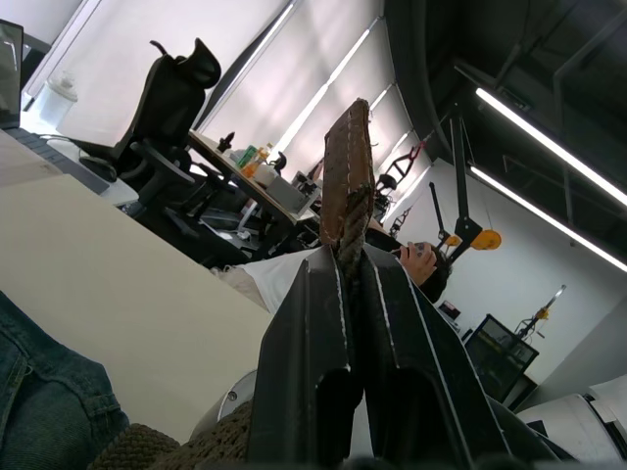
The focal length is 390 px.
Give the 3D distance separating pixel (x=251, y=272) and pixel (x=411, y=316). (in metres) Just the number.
0.875
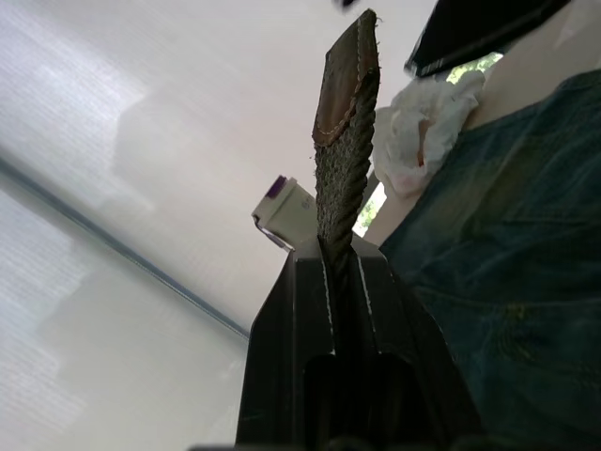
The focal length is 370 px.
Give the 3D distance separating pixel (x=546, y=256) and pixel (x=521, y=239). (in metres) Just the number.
0.035
